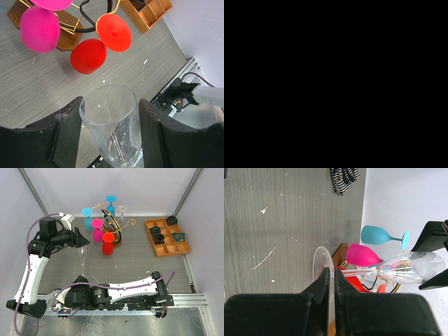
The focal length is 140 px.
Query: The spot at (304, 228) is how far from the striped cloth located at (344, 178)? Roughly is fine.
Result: I'd say 294 millimetres.
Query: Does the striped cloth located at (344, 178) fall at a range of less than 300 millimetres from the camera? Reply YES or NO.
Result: NO
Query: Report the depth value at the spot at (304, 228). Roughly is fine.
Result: Somewhere near 453 millimetres.
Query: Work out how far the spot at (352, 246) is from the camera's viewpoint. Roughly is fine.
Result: Close to 507 millimetres.
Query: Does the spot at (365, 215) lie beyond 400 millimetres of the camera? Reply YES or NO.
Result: YES
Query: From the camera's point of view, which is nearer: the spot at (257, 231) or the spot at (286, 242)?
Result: the spot at (257, 231)
